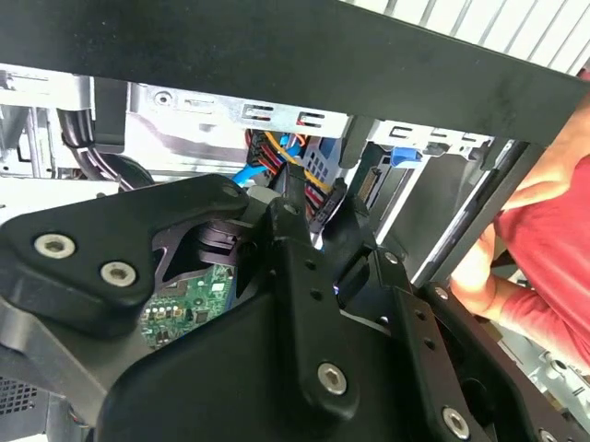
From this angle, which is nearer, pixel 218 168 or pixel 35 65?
pixel 35 65

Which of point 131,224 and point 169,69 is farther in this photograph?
point 169,69

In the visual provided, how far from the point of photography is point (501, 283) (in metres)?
0.765

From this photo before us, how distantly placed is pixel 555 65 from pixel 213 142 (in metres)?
0.401

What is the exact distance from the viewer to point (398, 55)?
134 mm

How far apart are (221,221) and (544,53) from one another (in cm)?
45.8

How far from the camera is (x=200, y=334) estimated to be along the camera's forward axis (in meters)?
0.068

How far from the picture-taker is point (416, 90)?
0.148 metres

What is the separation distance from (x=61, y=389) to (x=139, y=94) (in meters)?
0.088

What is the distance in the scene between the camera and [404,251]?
302mm

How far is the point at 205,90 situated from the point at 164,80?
0.013 m

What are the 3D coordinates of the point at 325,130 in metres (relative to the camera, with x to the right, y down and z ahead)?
(0.013, -0.036, 0.150)

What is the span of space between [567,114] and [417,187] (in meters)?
0.109

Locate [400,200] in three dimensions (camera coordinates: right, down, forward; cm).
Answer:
(6.4, -1.1, 22.0)

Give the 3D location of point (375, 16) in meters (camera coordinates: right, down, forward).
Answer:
(0.028, -0.069, 0.122)

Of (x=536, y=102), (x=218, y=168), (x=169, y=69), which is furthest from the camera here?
(x=218, y=168)

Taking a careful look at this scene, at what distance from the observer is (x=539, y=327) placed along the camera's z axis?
0.703 meters

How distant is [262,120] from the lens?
13.6 cm

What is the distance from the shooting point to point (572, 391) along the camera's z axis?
193.5cm

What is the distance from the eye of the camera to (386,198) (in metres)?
0.217

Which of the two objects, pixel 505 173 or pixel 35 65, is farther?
pixel 505 173

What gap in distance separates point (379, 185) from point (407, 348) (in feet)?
0.452

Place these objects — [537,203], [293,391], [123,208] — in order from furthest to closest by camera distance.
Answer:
1. [537,203]
2. [123,208]
3. [293,391]
